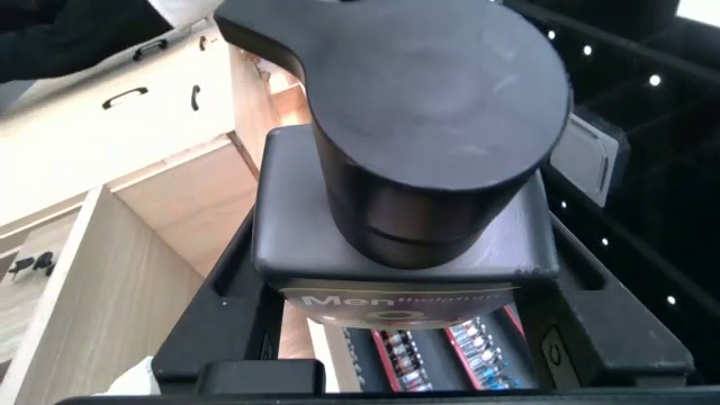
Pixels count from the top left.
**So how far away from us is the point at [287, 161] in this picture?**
8.1 cm

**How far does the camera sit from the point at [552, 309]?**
8.0 cm

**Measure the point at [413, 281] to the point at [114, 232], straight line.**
71.2 cm

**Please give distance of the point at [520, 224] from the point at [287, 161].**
5.2 cm

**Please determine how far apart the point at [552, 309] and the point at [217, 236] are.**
82.3 cm

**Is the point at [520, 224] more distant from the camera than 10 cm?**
no

